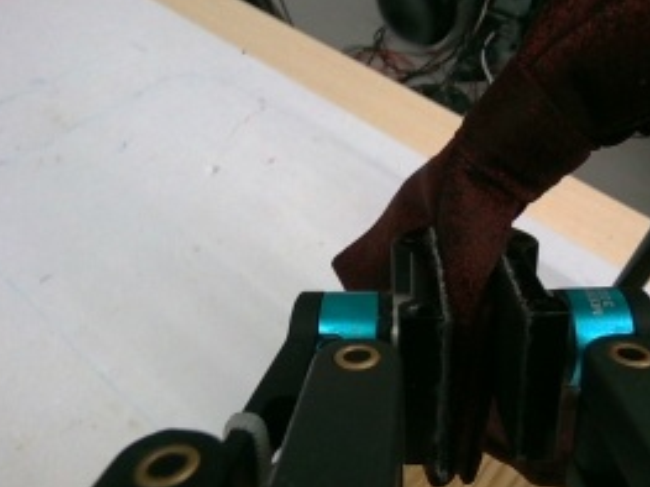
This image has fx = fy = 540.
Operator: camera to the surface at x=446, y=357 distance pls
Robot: 79 millimeters
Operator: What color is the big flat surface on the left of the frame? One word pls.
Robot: White
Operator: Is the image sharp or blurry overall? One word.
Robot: Blurry
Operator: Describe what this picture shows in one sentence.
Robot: A black robot gripper with teal accents has its jaws around a piece of dark red fabric, over a white surface with a light wood edge.
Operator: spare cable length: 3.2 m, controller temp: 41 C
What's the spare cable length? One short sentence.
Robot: The spare cable is 3.2 m long.
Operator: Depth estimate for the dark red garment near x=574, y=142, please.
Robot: 77 millimeters
